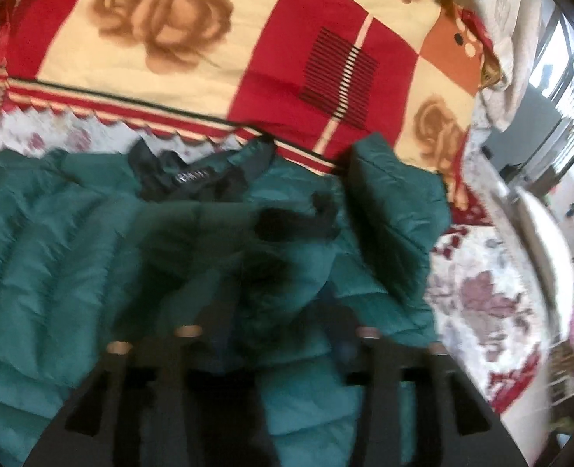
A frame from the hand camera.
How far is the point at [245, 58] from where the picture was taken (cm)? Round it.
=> Depth: 23 centimeters.
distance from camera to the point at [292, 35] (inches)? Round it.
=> I'd say 9 inches.
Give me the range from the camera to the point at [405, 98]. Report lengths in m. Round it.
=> About 0.34 meters from the camera.
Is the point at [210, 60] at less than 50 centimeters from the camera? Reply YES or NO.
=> YES
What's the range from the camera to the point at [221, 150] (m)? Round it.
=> About 0.27 meters.
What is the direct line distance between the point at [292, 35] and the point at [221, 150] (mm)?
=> It comes to 187 millimeters.
